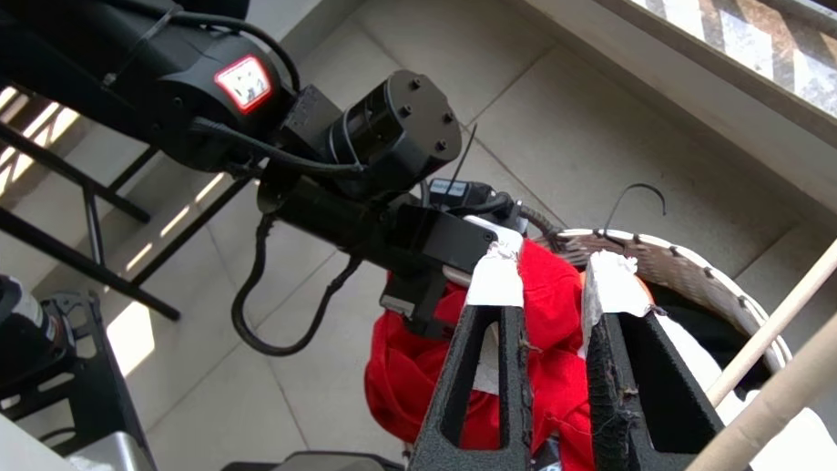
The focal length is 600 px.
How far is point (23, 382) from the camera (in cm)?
69.9
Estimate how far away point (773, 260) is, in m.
0.815
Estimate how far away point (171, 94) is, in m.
0.293
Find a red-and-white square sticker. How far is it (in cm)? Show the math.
Pixel: (241, 83)
Endpoints: (233, 64), (260, 103)
Apparent span = sqrt((260 - 233)**2 + (103 - 64)**2) = 47 px
Real span ~ 2.3 cm
Distance = focal length * real span / apparent span = 600 * 2.3 / 47 = 29.4 cm
